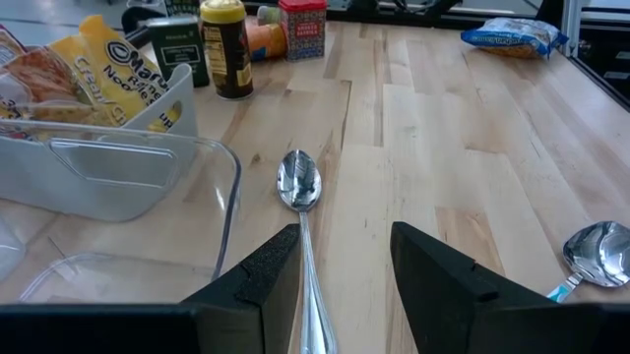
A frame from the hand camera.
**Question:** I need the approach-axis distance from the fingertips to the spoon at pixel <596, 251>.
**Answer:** 10.0cm

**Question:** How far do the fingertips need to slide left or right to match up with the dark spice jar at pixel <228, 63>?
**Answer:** 11.7cm left

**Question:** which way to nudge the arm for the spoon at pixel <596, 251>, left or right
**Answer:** right

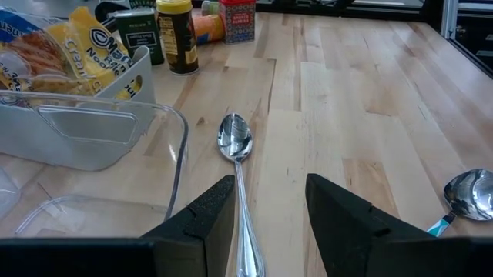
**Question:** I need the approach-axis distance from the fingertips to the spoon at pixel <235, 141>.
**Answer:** 15.7cm

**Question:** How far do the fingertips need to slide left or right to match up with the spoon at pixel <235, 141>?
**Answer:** 2.5cm left

